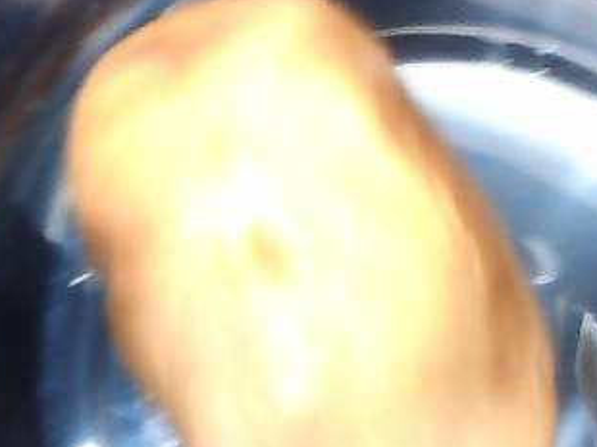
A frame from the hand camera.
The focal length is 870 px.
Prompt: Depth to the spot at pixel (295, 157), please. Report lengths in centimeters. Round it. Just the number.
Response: 9

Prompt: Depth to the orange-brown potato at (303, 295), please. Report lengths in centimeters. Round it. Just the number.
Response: 9

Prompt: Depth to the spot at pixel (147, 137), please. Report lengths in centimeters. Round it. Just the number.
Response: 9

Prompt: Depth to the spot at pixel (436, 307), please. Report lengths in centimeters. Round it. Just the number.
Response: 9

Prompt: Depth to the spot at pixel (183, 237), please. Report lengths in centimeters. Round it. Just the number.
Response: 9

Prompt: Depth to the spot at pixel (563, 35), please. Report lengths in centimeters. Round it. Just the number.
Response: 17

